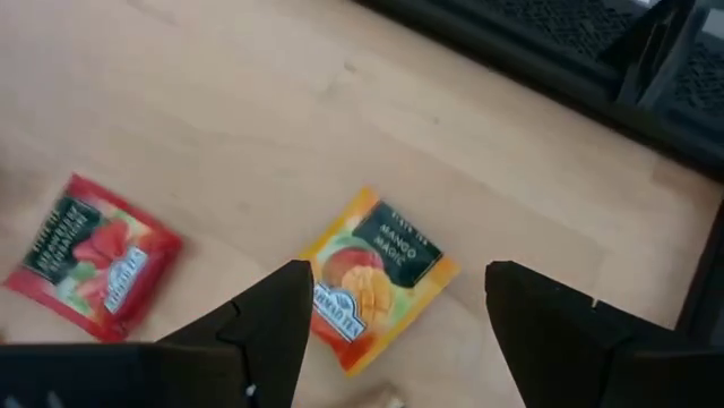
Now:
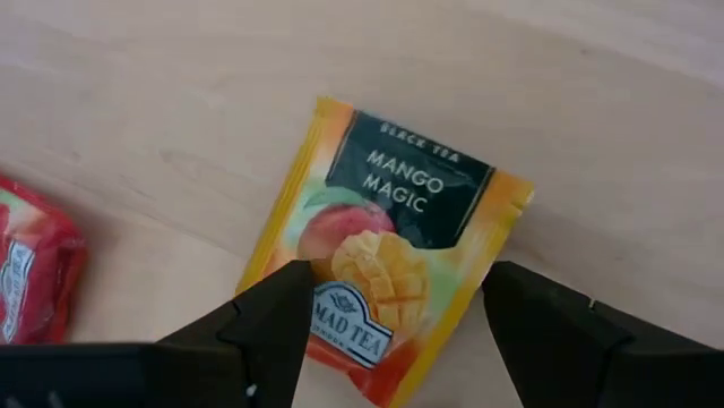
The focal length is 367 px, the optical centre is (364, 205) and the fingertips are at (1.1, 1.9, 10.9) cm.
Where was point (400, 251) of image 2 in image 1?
[383, 282]
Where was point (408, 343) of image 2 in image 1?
[372, 335]
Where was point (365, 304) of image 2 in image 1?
[356, 305]
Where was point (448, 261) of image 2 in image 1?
[406, 294]
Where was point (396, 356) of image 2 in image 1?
[363, 341]
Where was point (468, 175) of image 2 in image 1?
[429, 253]
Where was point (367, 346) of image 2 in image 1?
[350, 330]
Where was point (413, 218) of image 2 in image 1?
[395, 267]
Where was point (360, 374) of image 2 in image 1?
[341, 345]
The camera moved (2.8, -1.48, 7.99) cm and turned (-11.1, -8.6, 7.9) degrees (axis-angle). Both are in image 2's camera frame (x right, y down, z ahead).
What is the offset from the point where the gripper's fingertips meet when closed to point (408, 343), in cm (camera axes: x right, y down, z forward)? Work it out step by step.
Same point in image 1: (372, 335)
Lens distortion: small
Corrected for the turn = (372, 335) rotated by (11.1, 8.6, -7.9) degrees = (439, 255)
Parallax in y = 255 − 343 = -88 px
Pixels from centre = 255 − 205 = 50 px
Depth = (focal length × move down − pixels from centre × move ahead) / parallax = (367 × (-1.48) − 50 × 7.99) / (-88) = (-543.16 − 399.5) / (-88) = -942.66 / (-88) = 10.7 cm
Right of the camera = (x − centre x) × depth / focal length = (408 − 364) × 10.7 / 367 = 1.3 cm
Down from the camera = (y − centre y) × depth / focal length = (343 − 205) × 10.7 / 367 = 4.0 cm
From the fingertips = (right, down, depth) − fingertips = (1.3, 4.0, 10.7) − (1.1, 1.9, 10.9) = (0.2, 2.1, -0.2) cm
Between the fingers? no
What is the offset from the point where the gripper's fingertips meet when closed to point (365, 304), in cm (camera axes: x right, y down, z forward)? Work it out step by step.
Same point in image 1: (356, 305)
Lens distortion: small
Corrected for the turn = (356, 305) rotated by (11.1, 8.6, -7.9) degrees = (419, 229)
Parallax in y = 229 − 304 = -75 px
Pixels from centre = 229 − 205 = 24 px
Depth = (focal length × move down − pixels from centre × move ahead) / parallax = (367 × (-1.48) − 24 × 7.99) / (-75) = (-543.16 − 191.76) / (-75) = -734.92 / (-75) = 9.8 cm
Right of the camera = (x − centre x) × depth / focal length = (365 − 364) × 9.8 / 367 = 0.0 cm
Down from the camera = (y − centre y) × depth / focal length = (304 − 205) × 9.8 / 367 = 2.6 cm
From the fingertips = (right, down, depth) − fingertips = (0.0, 2.6, 9.8) − (1.1, 1.9, 10.9) = (-1.1, 0.7, -1.1) cm
Between the fingers? yes
